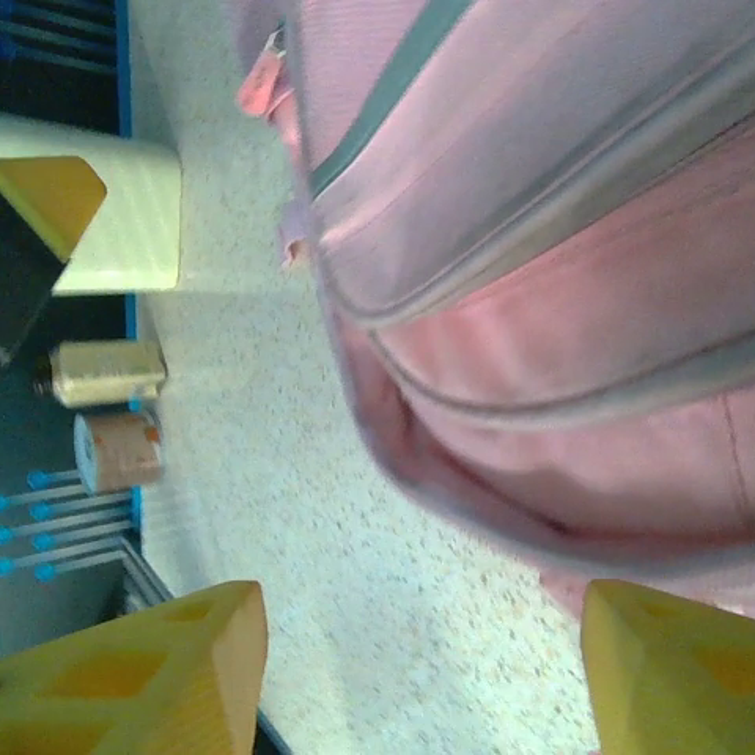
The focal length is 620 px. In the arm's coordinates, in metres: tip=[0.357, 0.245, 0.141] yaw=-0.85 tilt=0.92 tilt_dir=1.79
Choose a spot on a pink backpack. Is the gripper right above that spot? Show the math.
Pink backpack: pixel (609, 232)
Where the gripper would land: (656, 522)
Offset right in the image: about -0.007 m
Offset up in the image: about 0.065 m
Image right, in the arm's axes = (cos(yaw), sin(yaw)) = (cos(-0.85), sin(-0.85)) = (0.660, -0.751)
Image up, in the arm's axes = (-sin(yaw), cos(yaw)) = (0.751, 0.660)
Move = offset right * image right + offset up * image up = -0.007 * (0.660, -0.751) + 0.065 * (0.751, 0.660) = (0.044, 0.048) m
New position = tip + move = (0.357, 0.245) + (0.044, 0.048) = (0.401, 0.293) m
Distance to move = sqrt(0.044^2 + 0.048^2) = 0.065 m
Lined up (within 0.02 m)? 0.065 >= 0.02, so no
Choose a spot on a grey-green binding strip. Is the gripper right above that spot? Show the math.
Grey-green binding strip: pixel (400, 77)
Where the gripper would land: (656, 522)
Offset right in the image: about -0.064 m
Offset up in the image: about 0.112 m
Image right, in the arm's axes = (cos(yaw), sin(yaw)) = (cos(-0.85), sin(-0.85)) = (0.660, -0.751)
Image up, in the arm's axes = (-sin(yaw), cos(yaw)) = (0.751, 0.660)
Move = offset right * image right + offset up * image up = -0.064 * (0.660, -0.751) + 0.112 * (0.751, 0.660) = (0.042, 0.122) m
New position = tip + move = (0.357, 0.245) + (0.042, 0.122) = (0.399, 0.367) m
Distance to move = sqrt(0.042^2 + 0.122^2) = 0.129 m
Lined up (within 0.02 m)? 0.129 >= 0.02, so no
